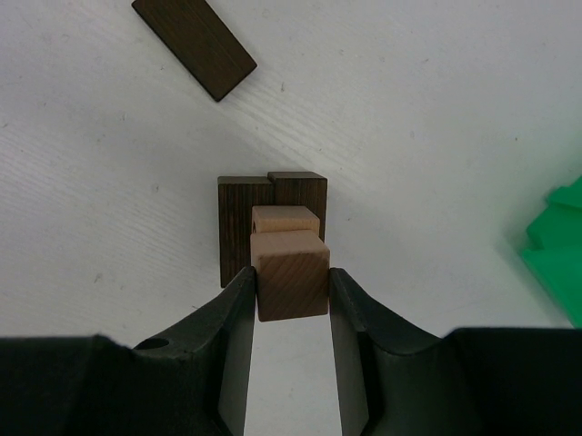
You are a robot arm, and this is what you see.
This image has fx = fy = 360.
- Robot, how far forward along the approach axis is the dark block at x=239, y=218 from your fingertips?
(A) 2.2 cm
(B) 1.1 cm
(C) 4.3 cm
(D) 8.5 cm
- C
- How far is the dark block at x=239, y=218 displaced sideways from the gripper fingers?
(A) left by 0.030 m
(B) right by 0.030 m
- A
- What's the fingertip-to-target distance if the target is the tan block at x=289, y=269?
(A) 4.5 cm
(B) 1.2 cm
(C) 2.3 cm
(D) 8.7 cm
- B
